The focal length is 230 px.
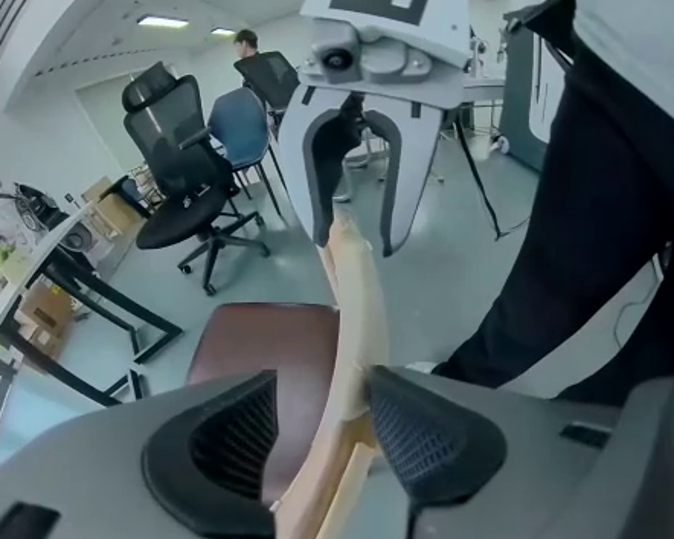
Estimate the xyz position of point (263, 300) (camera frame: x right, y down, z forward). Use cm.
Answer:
(-36.5, 15.3, 109.6)

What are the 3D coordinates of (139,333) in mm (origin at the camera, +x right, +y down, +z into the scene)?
(-1221, 411, 1124)

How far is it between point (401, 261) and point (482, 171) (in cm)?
98.6

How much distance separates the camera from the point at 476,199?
1212 millimetres

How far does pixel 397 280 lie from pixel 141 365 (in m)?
1.421

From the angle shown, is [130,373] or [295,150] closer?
[295,150]

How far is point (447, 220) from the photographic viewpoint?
1159mm

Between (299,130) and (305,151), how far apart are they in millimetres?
16

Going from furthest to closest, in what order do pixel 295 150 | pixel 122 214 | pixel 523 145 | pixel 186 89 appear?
pixel 122 214 > pixel 523 145 > pixel 186 89 > pixel 295 150

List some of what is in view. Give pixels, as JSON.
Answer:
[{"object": "rail", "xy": [349, 322]}]

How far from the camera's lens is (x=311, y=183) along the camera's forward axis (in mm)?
149

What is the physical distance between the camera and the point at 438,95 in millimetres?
111

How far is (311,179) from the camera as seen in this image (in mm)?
149

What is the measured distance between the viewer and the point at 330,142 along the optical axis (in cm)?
16.7

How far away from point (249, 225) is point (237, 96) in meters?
0.921

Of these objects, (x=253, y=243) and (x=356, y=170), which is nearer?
(x=253, y=243)

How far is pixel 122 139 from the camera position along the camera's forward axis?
2.753 metres

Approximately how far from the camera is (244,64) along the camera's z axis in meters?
0.958
